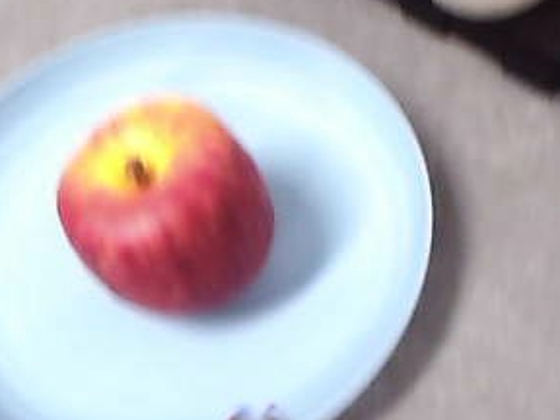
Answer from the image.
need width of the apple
64 millimeters
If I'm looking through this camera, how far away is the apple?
272 millimeters
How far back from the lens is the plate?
327 millimeters
